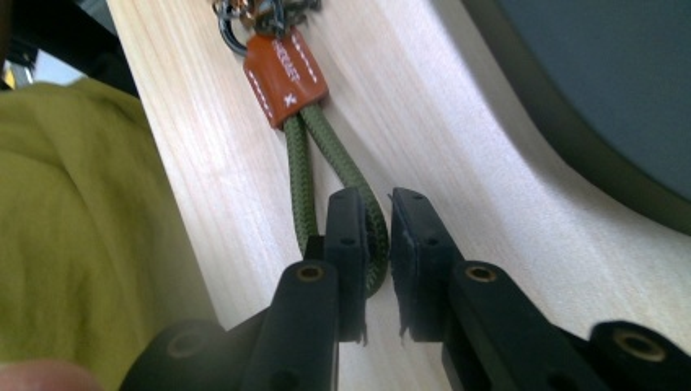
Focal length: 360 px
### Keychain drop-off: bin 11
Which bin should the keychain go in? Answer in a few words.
Bin 11

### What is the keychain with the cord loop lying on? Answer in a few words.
A pale wooden surface

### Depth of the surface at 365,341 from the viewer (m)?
around 0.125m

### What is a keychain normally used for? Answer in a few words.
Holding keys together

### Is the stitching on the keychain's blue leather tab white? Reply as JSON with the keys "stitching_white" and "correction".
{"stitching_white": true, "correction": "The leather tab is reddish-brown, not blue."}

